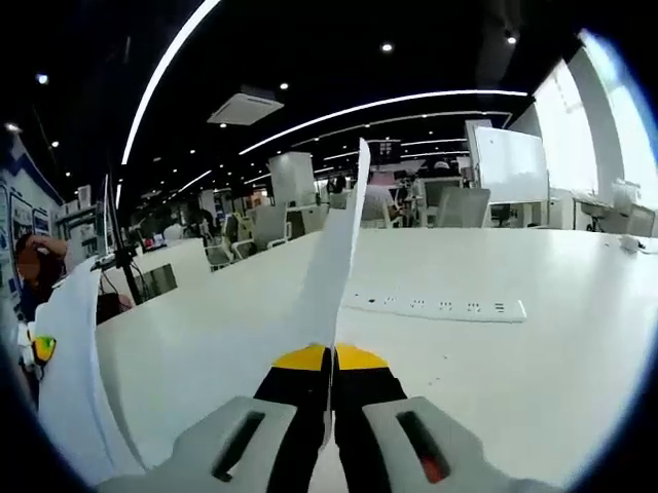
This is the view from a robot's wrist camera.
What is the depth value of the point at (504, 285)?
Answer: 27.8 cm
Distance of the point at (226, 192) from camera < 700 cm?
Answer: Yes
Which one is more in the foreground, the point at (230, 272) or the point at (260, 308)?
Answer: The point at (260, 308)
Determine the additional camera distance of the point at (473, 264) over the point at (400, 313).
Answer: 10.5 cm
